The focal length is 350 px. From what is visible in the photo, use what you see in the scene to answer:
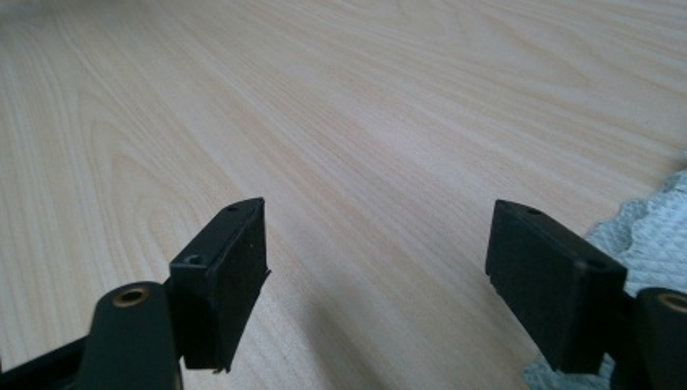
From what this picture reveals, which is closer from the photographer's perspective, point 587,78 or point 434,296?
point 434,296

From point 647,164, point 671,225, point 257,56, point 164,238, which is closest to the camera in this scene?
point 671,225

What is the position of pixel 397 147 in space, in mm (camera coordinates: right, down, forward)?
(22, -20, 147)

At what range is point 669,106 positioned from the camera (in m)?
0.13

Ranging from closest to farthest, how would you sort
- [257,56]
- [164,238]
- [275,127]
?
1. [164,238]
2. [275,127]
3. [257,56]

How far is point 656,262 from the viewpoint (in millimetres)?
94

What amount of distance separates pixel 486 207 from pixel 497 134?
35mm

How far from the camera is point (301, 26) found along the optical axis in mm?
214

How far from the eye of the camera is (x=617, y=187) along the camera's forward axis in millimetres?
118

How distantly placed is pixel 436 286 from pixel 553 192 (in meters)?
0.05

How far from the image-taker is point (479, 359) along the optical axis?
0.323 feet

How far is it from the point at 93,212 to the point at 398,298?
0.476 ft

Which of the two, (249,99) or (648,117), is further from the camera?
(249,99)

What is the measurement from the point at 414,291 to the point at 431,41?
13.1 cm

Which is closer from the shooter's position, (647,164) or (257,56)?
(647,164)

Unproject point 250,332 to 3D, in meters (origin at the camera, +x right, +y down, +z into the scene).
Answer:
(-0.031, 0.045, 0.116)

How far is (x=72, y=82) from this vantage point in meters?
0.23

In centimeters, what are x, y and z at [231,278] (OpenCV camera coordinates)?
(-2.3, 1.7, 7.2)

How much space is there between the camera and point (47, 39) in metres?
0.28

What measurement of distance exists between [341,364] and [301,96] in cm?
12.5

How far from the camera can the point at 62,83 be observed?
23.6cm

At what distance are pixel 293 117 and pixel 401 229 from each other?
80mm

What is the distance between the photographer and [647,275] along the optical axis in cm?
9.4
